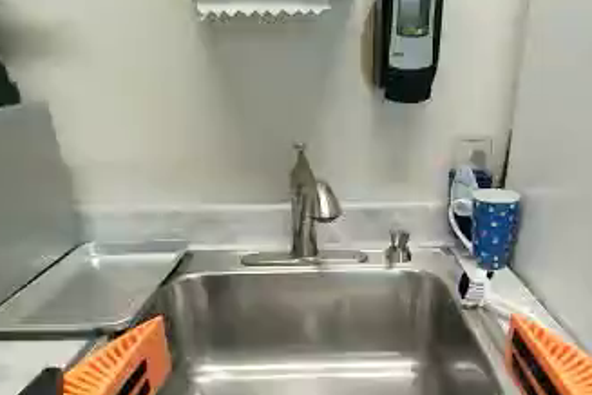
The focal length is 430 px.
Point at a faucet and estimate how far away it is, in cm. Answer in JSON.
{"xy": [314, 203], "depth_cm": 65.8}
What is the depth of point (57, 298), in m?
0.755
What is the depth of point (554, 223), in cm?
69.4
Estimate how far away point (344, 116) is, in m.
0.898
